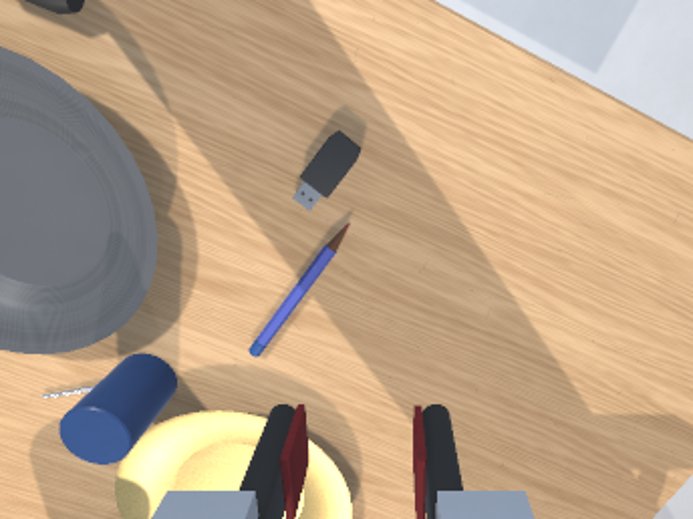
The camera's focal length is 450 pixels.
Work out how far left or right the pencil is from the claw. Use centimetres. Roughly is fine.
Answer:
5 centimeters left
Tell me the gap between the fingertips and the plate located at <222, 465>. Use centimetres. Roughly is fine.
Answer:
Roughly 23 centimeters
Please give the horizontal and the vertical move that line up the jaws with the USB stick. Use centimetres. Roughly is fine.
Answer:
3 centimeters left, 6 centimeters up
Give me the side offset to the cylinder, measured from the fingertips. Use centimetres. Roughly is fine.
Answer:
14 centimeters left
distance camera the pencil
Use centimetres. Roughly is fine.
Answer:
Roughly 27 centimeters
